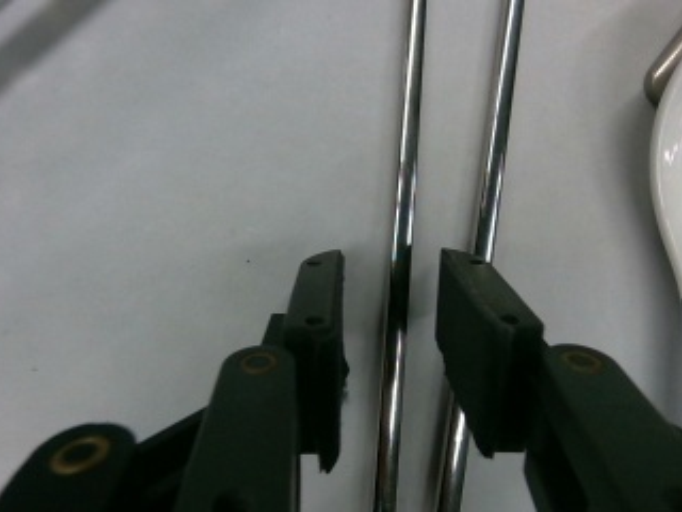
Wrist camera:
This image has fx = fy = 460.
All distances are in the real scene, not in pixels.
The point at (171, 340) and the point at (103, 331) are 0.6 inches apart.
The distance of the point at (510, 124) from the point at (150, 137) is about 3.4 inches.
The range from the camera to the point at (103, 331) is 4.5 inches.
